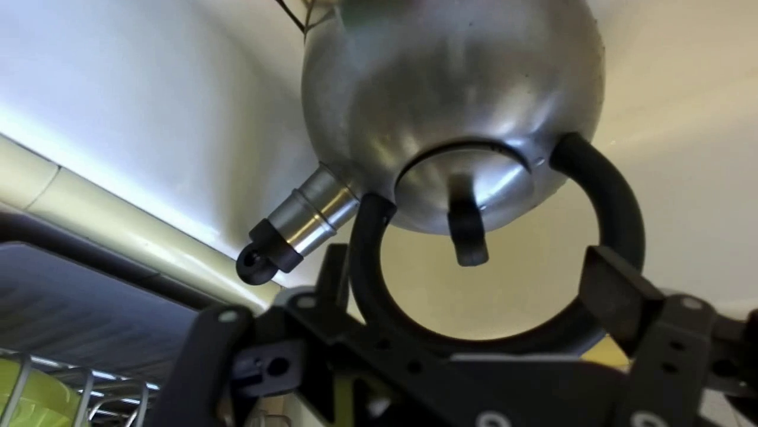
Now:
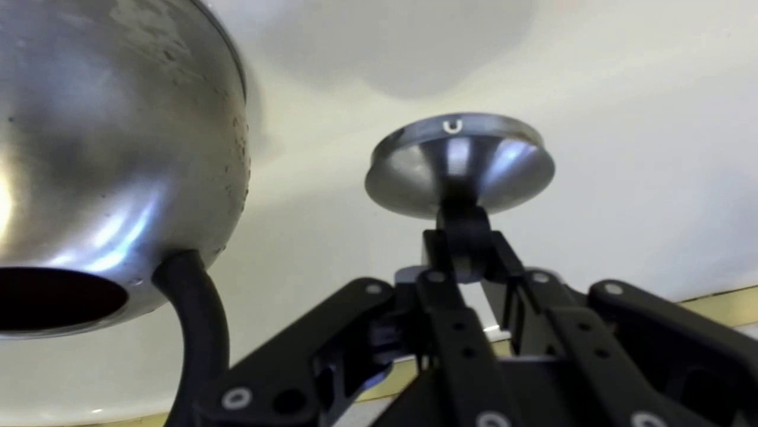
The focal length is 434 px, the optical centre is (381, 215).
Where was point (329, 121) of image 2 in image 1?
[657, 93]
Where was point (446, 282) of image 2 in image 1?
on the gripper
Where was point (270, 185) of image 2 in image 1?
hidden
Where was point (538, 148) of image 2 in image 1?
out of view
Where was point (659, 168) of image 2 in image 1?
out of view
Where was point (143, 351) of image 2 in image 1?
[462, 296]
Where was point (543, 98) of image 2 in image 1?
out of view
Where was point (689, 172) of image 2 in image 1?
out of view
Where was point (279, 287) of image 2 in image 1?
hidden
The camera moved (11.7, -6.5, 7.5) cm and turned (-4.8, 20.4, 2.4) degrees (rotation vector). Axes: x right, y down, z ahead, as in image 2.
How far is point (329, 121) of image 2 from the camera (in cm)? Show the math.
Same point in image 1: (657, 93)
Lens distortion: small
Corrected for the turn = (657, 93) rotated by (4.8, -20.4, -2.4) degrees = (473, 65)
Parallax in x = 473 − 329 = 144 px
Pixels from centre = 473 − 381 = 92 px
Depth = (focal length × move right − pixels from centre × move ahead) ÷ parallax = (434 × 11.7 − 92 × 7.5) ÷ 144 = (5077.8 − 690) ÷ 144 = 4387.8 ÷ 144 = 30.5 cm
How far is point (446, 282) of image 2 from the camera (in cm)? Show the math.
Same point in image 1: it moves with the camera, so can't triangulate
Depth by eye ≈ 12.5 cm
